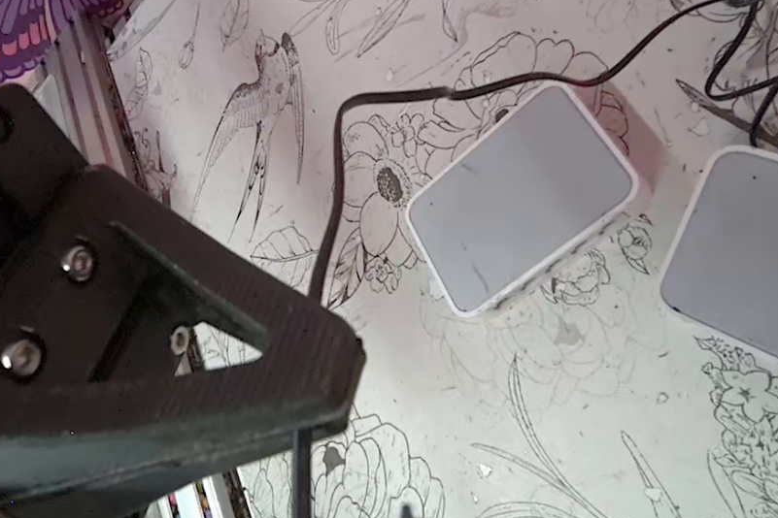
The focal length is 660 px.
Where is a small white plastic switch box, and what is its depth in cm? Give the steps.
Location: (521, 198)
Endpoints: (429, 271), (604, 131)
Span in pixels = √((604 - 429)² + (271 - 131)²) = 224 px
Real span ≈ 10.4 cm
Depth = focal length × real span / span in pixels = 660 × 10.4 / 224 = 30.6 cm
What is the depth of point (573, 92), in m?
0.310
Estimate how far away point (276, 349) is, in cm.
11.7
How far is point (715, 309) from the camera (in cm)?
25.4
